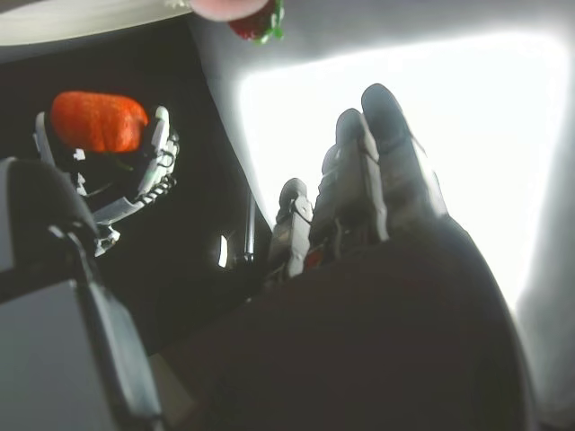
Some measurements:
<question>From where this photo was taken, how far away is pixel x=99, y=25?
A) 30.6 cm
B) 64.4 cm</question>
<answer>A)</answer>
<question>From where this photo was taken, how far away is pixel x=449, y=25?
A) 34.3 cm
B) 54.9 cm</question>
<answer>A)</answer>
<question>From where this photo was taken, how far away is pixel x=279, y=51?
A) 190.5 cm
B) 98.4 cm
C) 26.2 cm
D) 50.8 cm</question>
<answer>D)</answer>
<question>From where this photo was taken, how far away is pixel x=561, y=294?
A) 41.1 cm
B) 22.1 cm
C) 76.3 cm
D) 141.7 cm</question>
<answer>A)</answer>
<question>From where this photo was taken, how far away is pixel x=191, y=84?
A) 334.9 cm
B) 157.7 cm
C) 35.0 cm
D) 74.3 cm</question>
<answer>D)</answer>
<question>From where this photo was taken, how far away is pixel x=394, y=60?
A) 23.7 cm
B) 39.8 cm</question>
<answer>B)</answer>
